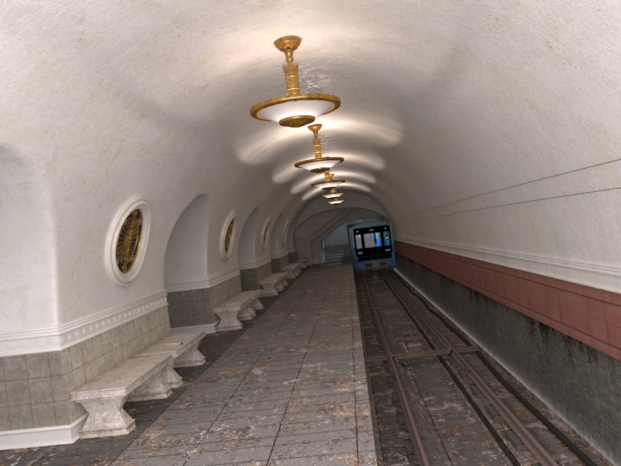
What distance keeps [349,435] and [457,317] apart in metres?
9.79

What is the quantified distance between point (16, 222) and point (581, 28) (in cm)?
522

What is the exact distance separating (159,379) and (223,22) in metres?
4.48

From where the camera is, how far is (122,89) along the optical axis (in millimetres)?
5177

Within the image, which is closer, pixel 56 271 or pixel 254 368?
pixel 56 271

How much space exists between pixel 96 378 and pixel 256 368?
239 cm

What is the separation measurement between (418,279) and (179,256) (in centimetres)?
1244

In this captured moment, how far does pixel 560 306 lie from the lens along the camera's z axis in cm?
657

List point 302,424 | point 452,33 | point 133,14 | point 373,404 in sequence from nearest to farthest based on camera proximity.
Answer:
point 133,14 → point 452,33 → point 302,424 → point 373,404

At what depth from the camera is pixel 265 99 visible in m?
8.00

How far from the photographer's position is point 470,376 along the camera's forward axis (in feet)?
30.6

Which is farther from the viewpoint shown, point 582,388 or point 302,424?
point 582,388

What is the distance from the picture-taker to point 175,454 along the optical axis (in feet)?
16.2

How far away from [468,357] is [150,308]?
648 centimetres

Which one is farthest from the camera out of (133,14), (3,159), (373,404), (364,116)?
(364,116)

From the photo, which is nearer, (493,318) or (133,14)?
(133,14)

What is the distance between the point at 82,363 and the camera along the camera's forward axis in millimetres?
6019

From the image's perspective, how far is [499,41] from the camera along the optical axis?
15.2 ft

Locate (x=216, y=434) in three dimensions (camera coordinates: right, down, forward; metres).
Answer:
(-0.94, 2.00, 5.35)

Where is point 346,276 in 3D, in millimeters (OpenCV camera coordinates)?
(1425, 1736, 21241)

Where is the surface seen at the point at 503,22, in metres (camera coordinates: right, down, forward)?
(1.55, -1.69, 4.33)

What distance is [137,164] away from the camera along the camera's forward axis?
22.0 feet

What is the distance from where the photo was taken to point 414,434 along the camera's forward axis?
6802 mm
